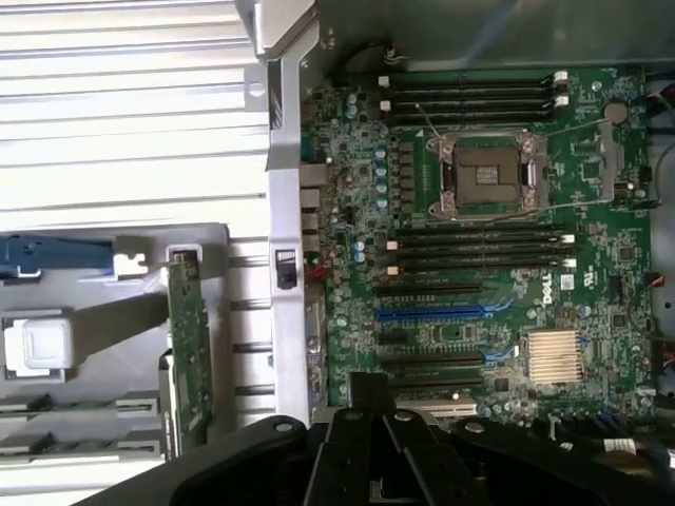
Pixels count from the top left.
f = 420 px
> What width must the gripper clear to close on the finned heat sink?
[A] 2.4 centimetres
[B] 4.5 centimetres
B
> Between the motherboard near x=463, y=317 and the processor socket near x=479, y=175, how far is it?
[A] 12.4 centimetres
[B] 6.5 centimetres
A
